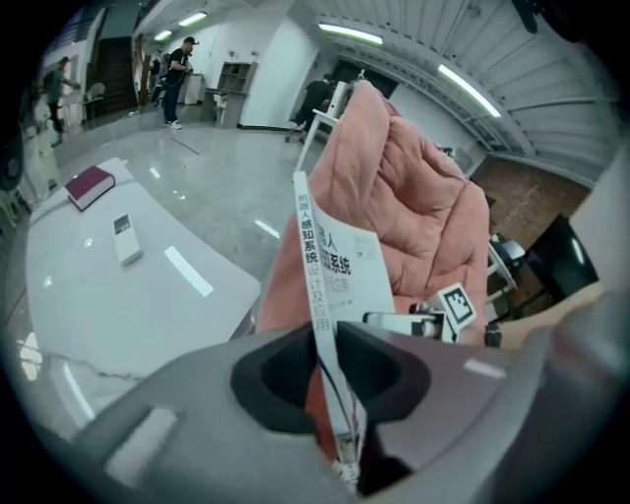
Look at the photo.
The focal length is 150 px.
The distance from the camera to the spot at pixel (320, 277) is 9.6 cm.
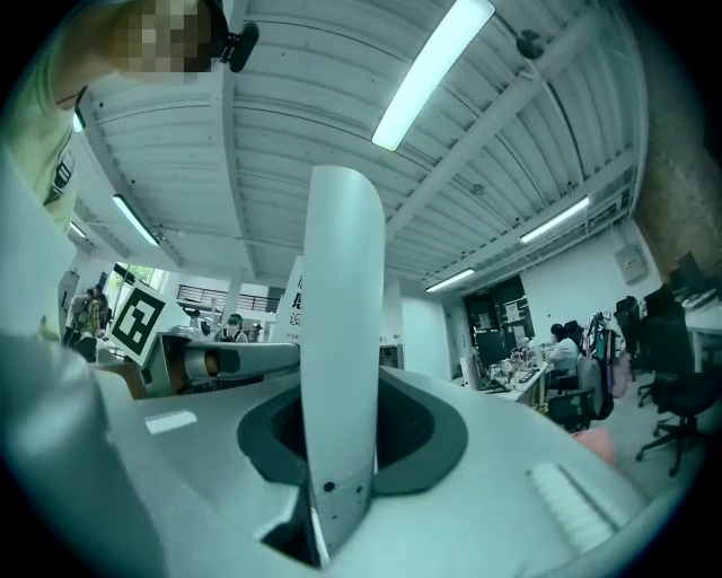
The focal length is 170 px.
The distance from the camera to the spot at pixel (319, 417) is 6.4 cm.
